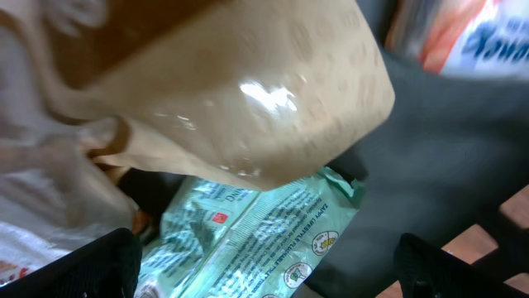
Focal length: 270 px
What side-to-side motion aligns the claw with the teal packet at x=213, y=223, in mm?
22 millimeters left.

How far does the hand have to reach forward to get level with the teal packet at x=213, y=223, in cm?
2.1 centimeters.

